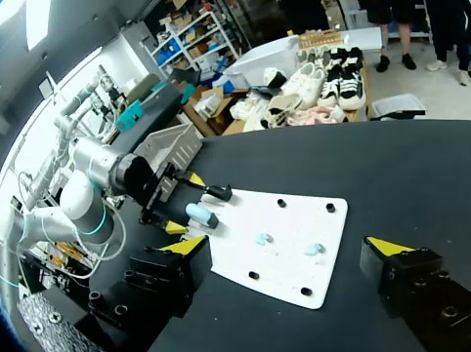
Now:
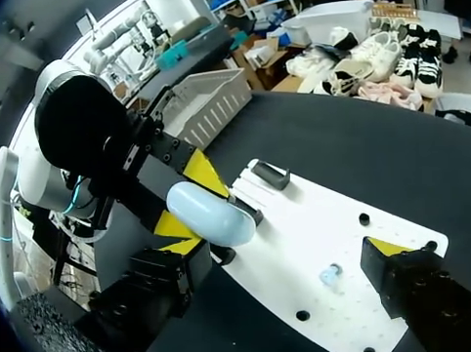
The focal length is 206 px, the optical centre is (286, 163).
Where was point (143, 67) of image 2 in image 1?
[102, 130]
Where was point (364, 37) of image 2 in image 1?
[293, 71]
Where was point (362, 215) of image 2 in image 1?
[279, 201]
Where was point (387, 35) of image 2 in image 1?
[311, 65]
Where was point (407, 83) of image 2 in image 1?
[332, 103]
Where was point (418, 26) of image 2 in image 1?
[339, 49]
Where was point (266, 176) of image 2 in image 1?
[216, 194]
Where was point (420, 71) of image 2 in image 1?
[342, 89]
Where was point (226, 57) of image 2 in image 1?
[178, 112]
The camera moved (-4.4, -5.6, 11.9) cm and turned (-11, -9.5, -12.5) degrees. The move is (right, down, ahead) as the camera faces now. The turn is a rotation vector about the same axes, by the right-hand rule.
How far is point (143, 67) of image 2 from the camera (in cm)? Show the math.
Match in image 1: (102, 130)
Lens distortion: too large to triangulate
Estimated depth ≈ 292.2 cm
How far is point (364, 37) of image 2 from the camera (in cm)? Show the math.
Match in image 1: (293, 71)
Lens distortion: too large to triangulate
Estimated depth ≈ 88.3 cm
